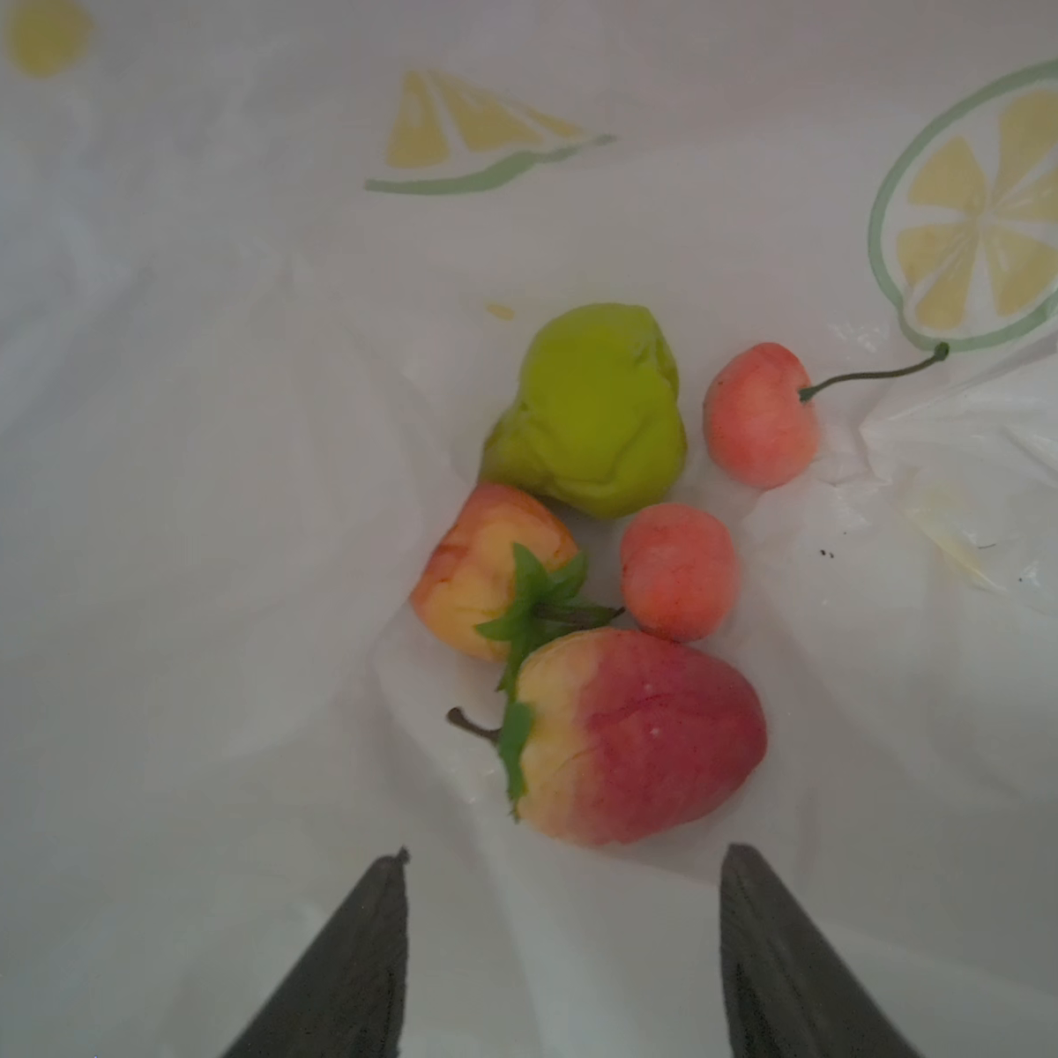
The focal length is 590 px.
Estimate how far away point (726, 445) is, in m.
0.196
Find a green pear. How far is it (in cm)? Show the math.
Pixel: (590, 413)
Endpoints: (519, 379), (685, 434)
Size in pixels = √((685 - 519)² + (434 - 379)²) = 175 px
Real size ≈ 5.5 cm
Depth = focal length × real size / size in pixels = 590 × 5.5 / 175 = 18.5 cm
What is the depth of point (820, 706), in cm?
19.0
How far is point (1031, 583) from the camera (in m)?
0.181
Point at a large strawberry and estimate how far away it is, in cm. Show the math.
Pixel: (636, 733)
Endpoints: (521, 747), (764, 718)
Size in pixels = √((764 - 521)² + (747 - 718)²) = 245 px
Real size ≈ 6.8 cm
Depth = focal length × real size / size in pixels = 590 × 6.8 / 245 = 16.4 cm
